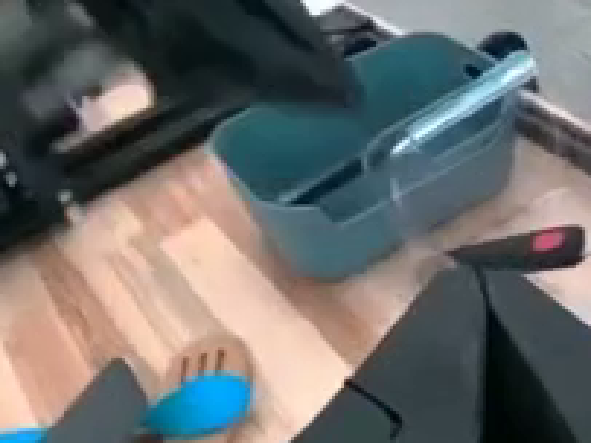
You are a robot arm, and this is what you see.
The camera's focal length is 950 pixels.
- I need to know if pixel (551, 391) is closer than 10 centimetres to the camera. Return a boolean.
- true
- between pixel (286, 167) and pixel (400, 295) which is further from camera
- pixel (286, 167)
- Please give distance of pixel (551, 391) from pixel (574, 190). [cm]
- 60.6 centimetres
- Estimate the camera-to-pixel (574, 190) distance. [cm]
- 65.1 centimetres
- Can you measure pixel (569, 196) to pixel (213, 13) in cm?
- 37.9 centimetres
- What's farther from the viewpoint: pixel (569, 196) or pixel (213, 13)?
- pixel (569, 196)
